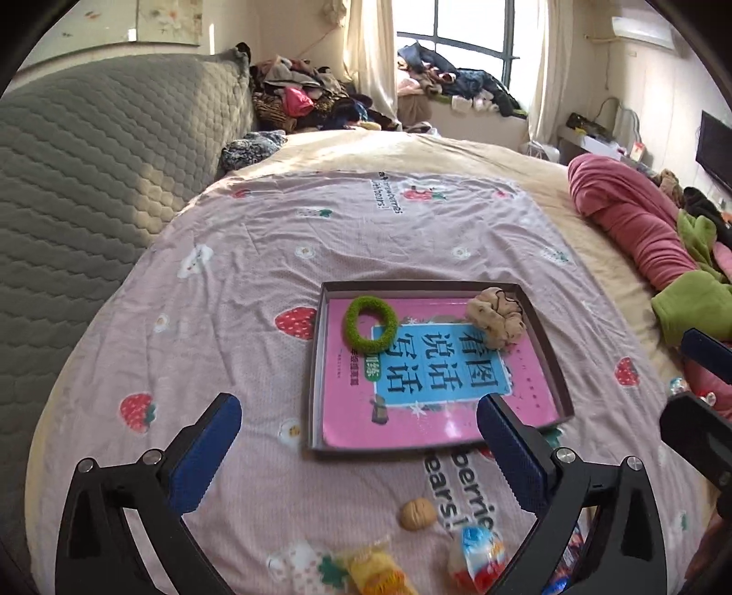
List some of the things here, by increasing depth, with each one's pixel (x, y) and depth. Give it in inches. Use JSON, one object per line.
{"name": "pink book", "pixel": [425, 391], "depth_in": 12.3}
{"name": "beige scrunchie", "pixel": [499, 315], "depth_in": 12.5}
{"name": "green fuzzy ring", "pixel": [386, 314], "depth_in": 14.4}

